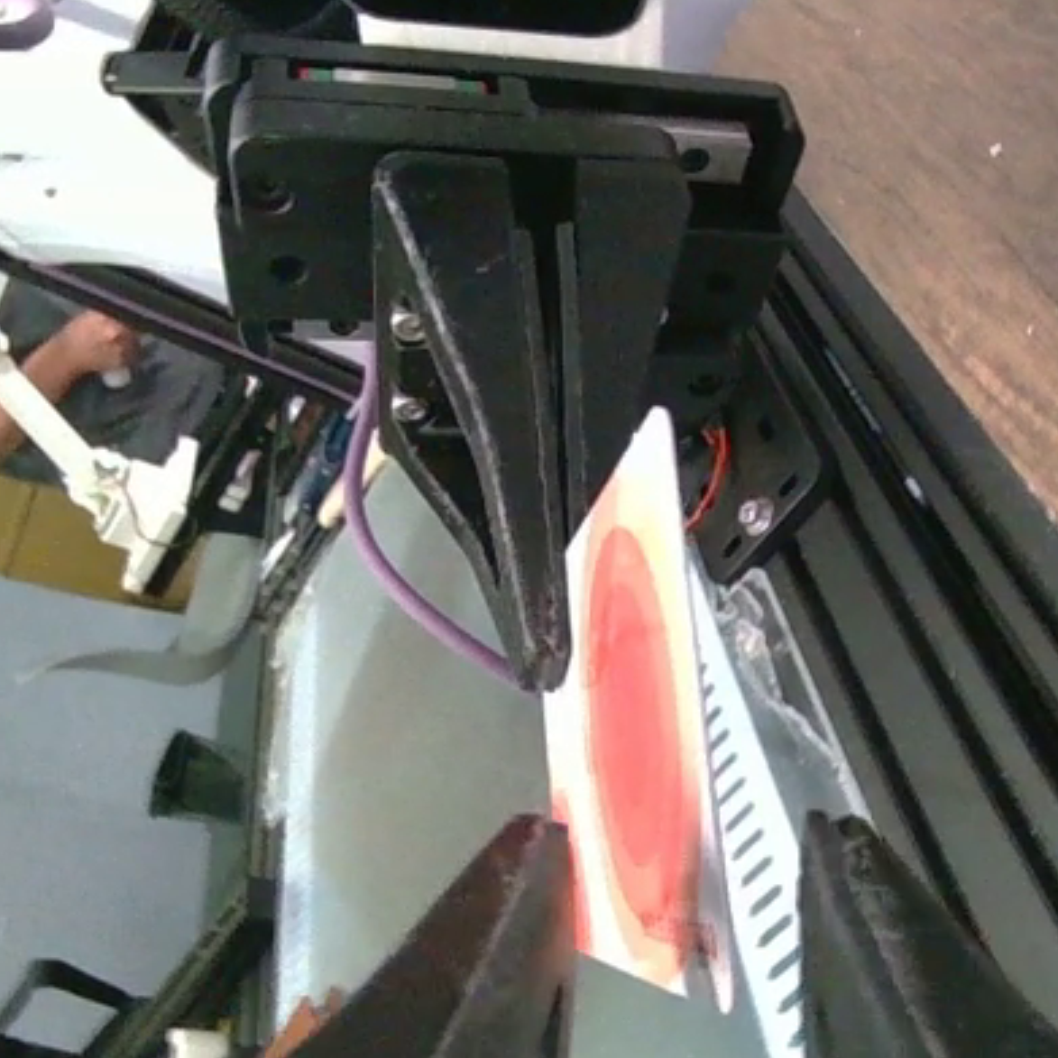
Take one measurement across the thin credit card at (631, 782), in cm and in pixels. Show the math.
Real size: about 5.4 cm
Opposite edges: (598, 497), (655, 987)
Size in the image = sqrt((655 - 598)^2 + (987 - 497)^2) = 493 px
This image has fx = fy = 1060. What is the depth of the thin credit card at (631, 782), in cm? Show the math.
Distance from the camera = focal length * real size / size in the image = 1060 * 5.4 / 493 = 11.6 cm
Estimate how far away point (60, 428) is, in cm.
126.5
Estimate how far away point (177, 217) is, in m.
0.41
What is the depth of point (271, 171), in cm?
16.3
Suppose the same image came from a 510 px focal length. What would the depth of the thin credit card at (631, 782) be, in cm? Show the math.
Distance from the camera = focal length * real size / size in the image = 510 * 5.4 / 493 = 5.6 cm
